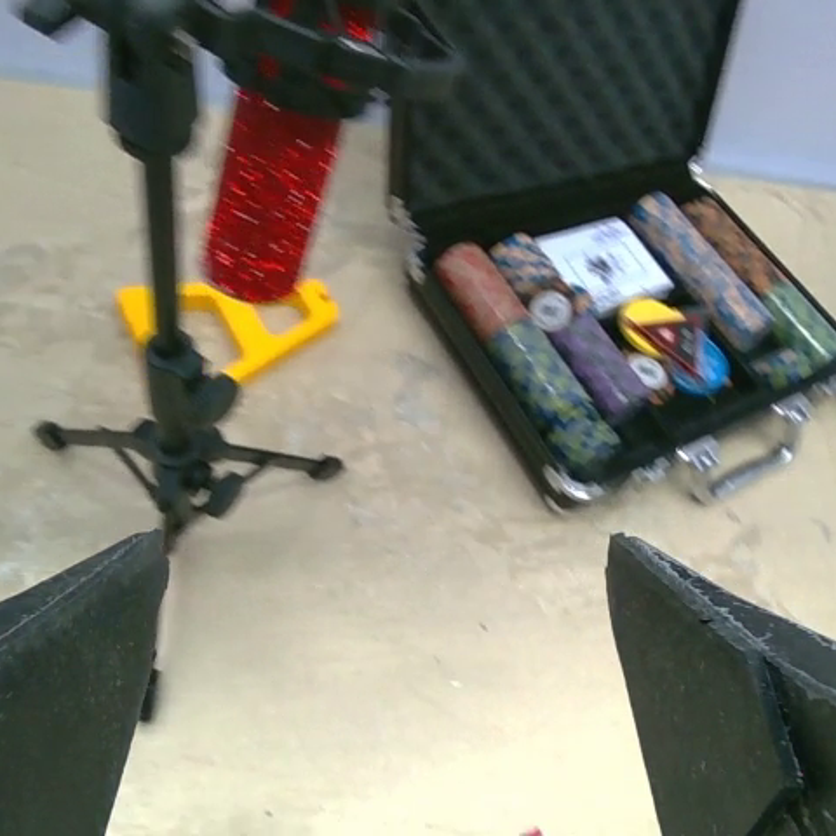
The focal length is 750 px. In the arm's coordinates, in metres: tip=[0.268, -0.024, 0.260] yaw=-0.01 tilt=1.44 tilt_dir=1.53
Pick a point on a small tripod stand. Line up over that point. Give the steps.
Small tripod stand: pixel (176, 439)
Spot straight below the gripper: (279, 769)
Offset right in the image ~ -0.062 m
Offset up in the image ~ 0.099 m
Image right, in the arm's axes = (cos(yaw), sin(yaw)) = (cos(-0.01), sin(-0.01)) = (1.000, -0.010)
Image up, in the arm's axes = (-sin(yaw), cos(yaw)) = (0.010, 1.000)
Move = offset right * image right + offset up * image up = -0.062 * (1.000, -0.010) + 0.099 * (0.010, 1.000) = (-0.061, 0.100) m
Goal = tip + move = (0.268, -0.024) + (-0.061, 0.100) = (0.207, 0.076) m
Length of the move = sqrt((-0.061)**2 + 0.100**2) = 0.117 m
Already lined up (within 0.02 m)? 0.117 >= 0.02, so no
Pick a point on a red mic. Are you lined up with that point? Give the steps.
Red mic: pixel (283, 143)
Spot straight below the gripper: (279, 769)
Offset right in the image ~ -0.035 m
Offset up in the image ~ 0.154 m
Image right, in the arm's axes = (cos(yaw), sin(yaw)) = (cos(-0.01), sin(-0.01)) = (1.000, -0.010)
Image up, in the arm's axes = (-sin(yaw), cos(yaw)) = (0.010, 1.000)
Move = offset right * image right + offset up * image up = -0.035 * (1.000, -0.010) + 0.154 * (0.010, 1.000) = (-0.033, 0.154) m
Goal = tip + move = (0.268, -0.024) + (-0.033, 0.154) = (0.235, 0.130) m
Length of the move = sqrt((-0.033)**2 + 0.154**2) = 0.157 m
Lined up (within 0.02 m)? 0.157 >= 0.02, so no
